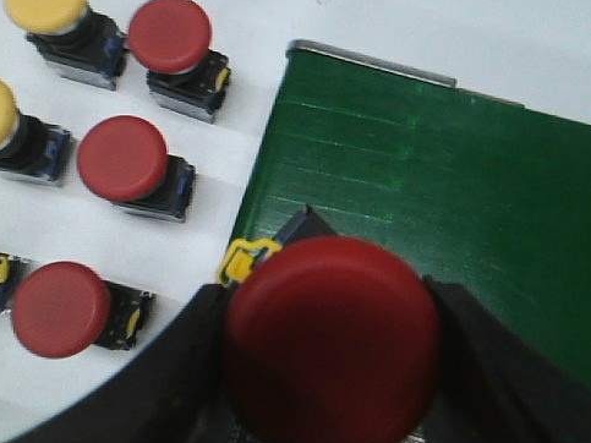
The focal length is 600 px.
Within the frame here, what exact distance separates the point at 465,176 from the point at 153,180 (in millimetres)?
136

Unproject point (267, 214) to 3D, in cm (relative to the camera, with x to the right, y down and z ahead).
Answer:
(-1.2, -0.3, 26.1)

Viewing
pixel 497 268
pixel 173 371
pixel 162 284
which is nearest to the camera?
pixel 173 371

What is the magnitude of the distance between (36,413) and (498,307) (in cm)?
23.4

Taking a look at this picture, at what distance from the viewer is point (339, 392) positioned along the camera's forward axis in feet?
0.336

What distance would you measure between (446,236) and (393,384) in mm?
164

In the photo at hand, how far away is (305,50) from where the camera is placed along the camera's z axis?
0.901 feet

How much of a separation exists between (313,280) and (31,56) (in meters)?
0.311

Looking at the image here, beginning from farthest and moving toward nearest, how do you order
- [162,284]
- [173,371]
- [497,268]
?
[162,284] > [497,268] > [173,371]

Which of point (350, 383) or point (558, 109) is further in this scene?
point (558, 109)

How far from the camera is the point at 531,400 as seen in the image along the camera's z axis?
0.076 meters

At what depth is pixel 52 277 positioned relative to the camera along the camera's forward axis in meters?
0.255

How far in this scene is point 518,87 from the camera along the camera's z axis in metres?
0.341

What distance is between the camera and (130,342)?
0.984ft

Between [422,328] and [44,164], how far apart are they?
10.29 inches

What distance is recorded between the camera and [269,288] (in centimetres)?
10.3

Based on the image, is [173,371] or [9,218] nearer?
[173,371]

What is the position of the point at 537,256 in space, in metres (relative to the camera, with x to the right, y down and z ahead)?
(0.104, 0.015, 0.255)

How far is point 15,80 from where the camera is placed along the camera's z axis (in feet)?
1.142

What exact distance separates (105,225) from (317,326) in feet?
0.835

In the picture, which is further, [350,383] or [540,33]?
[540,33]

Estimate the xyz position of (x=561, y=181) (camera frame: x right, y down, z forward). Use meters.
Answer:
(0.118, -0.018, 0.261)

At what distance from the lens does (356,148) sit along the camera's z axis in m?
0.266
